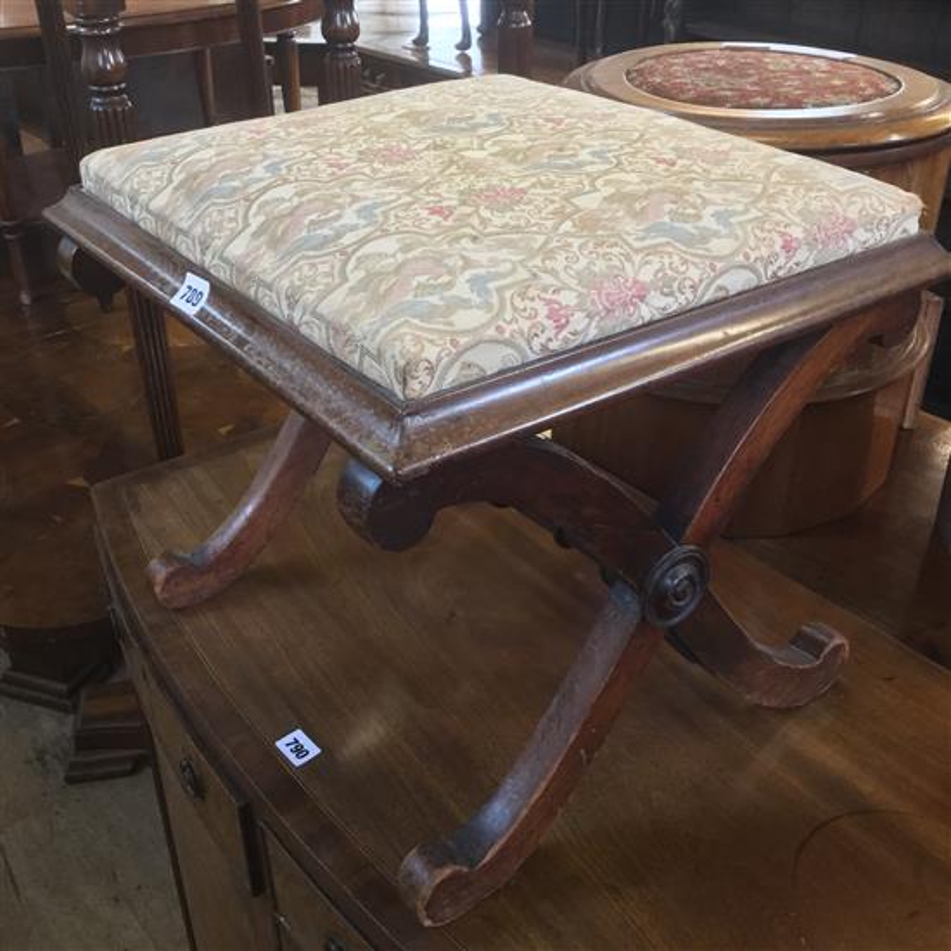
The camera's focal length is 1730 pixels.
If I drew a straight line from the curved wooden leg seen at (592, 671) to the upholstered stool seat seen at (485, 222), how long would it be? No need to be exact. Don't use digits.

Thirty-two centimetres.

